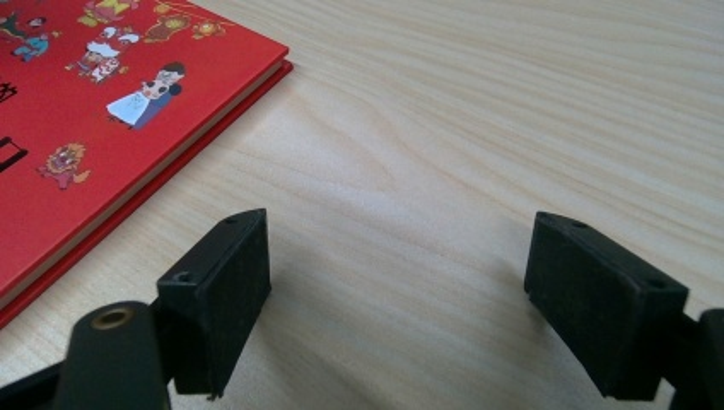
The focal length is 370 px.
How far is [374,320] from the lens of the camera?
9.9cm

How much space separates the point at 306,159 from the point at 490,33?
3.99 inches

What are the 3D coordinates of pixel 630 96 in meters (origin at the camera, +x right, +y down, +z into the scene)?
(0.103, -0.042, 0.141)

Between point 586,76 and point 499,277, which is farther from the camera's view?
point 586,76

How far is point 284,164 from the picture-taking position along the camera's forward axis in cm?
12.5

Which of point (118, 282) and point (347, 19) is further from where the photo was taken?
point (347, 19)

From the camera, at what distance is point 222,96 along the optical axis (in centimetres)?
12.6

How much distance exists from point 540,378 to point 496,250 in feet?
0.114

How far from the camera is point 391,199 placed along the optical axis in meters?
0.118

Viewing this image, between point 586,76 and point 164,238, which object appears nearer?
point 164,238

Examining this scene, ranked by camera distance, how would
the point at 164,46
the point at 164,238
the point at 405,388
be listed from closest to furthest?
the point at 405,388 → the point at 164,238 → the point at 164,46

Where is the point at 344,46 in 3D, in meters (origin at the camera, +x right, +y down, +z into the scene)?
(-0.007, -0.066, 0.155)

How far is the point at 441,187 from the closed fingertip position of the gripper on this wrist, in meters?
0.022

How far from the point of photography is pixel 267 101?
0.140 m

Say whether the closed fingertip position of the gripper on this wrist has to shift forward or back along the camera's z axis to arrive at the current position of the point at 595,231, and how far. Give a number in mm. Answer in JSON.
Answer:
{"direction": "back", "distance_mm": 36}

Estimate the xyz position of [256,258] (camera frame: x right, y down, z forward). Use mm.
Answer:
(-22, 12, 80)

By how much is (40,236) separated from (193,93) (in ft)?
0.201

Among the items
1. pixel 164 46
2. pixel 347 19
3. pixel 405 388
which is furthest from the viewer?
pixel 347 19

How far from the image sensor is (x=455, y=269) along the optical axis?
106 millimetres

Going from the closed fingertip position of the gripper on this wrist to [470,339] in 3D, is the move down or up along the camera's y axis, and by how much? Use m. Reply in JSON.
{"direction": "down", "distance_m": 0.028}

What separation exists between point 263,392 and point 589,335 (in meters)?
0.073

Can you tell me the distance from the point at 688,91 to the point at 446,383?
147 millimetres

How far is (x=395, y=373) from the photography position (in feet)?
0.302

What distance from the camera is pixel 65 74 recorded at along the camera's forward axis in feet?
0.428

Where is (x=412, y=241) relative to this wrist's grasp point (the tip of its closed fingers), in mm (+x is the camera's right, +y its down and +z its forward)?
(6, 4, -2)

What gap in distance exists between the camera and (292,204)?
11.7 cm
